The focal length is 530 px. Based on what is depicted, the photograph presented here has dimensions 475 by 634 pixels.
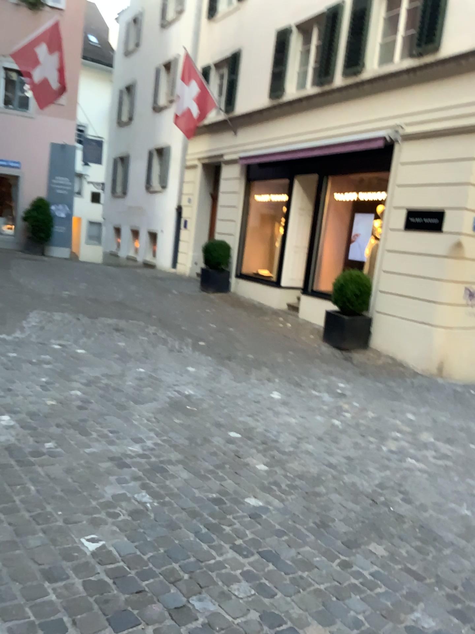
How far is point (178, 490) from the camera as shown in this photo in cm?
288

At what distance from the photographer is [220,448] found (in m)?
3.68

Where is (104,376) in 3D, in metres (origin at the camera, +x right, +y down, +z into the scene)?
(-1.20, 0.60, 4.80)

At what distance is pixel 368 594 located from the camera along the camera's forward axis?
2.28 metres

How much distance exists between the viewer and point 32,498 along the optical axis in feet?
8.15

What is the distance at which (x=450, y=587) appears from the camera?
2.48 m

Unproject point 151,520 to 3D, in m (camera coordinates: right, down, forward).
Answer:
(-0.40, 0.99, 2.50)

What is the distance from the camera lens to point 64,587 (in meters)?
1.94

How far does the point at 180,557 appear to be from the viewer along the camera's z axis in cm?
225

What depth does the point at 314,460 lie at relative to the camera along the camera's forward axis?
3.79 m

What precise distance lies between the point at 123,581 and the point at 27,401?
2.09 m

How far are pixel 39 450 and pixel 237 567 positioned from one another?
1378 mm

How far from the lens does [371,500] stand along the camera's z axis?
328cm

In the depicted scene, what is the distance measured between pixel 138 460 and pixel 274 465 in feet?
3.07

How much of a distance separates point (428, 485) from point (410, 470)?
23 cm

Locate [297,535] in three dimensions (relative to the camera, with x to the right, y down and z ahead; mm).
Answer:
(301, 1121, 2646)
